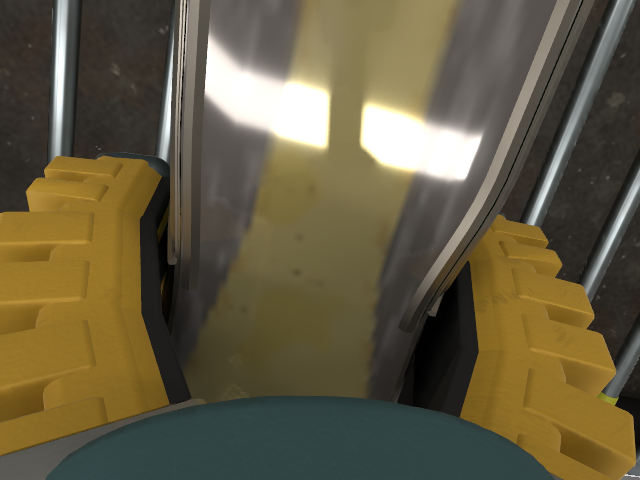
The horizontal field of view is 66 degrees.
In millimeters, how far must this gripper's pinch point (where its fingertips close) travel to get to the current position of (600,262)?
287

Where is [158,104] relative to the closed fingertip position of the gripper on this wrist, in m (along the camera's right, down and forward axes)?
(-0.117, -0.106, 0.254)

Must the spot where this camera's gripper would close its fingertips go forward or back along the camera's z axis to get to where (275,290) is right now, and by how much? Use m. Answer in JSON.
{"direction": "back", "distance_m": 0.030}

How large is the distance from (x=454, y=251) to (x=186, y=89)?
1.96 inches

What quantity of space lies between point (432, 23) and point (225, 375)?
0.236 feet

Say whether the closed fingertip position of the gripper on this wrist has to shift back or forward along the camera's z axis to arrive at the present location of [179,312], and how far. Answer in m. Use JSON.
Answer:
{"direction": "back", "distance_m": 0.026}

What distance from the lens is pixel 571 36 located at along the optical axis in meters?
0.070

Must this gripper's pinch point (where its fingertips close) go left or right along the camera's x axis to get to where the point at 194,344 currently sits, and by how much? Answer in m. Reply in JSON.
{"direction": "left", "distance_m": 0.019}

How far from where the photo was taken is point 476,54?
71 mm

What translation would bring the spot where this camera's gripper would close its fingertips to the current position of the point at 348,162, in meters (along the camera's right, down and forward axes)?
(0.009, -0.016, -0.040)

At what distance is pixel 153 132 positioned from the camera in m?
0.379

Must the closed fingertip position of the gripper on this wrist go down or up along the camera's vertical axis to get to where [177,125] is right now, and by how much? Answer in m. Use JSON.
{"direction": "up", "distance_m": 0.022}

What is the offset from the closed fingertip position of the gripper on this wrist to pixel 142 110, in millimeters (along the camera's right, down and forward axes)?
(-130, -101, 255)

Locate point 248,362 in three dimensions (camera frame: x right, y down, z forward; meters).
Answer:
(-0.014, 0.024, 0.095)

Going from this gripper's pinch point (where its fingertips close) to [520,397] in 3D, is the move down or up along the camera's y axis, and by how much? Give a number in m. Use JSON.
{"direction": "down", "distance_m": 0.020}

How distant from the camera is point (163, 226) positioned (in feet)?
0.341

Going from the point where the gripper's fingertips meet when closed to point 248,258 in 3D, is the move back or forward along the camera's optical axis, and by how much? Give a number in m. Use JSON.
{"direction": "back", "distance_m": 0.032}

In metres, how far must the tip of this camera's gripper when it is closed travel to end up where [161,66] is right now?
0.299

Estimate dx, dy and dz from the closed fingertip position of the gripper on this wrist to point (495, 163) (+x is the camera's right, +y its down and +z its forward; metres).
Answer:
(0.032, -0.015, -0.041)

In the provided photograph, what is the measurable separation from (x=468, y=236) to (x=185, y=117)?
4.9 centimetres
